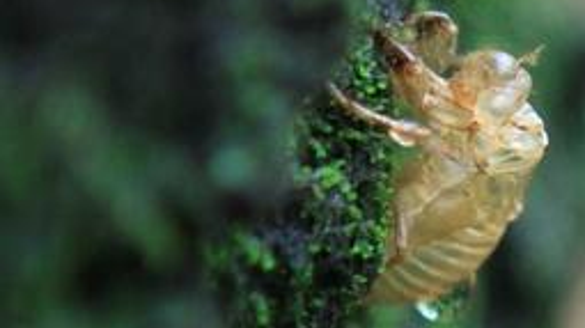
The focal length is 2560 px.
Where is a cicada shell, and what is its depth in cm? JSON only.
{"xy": [453, 154], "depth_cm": 24.8}
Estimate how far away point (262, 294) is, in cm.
24.7
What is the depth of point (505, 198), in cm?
24.9
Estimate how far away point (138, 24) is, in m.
0.273
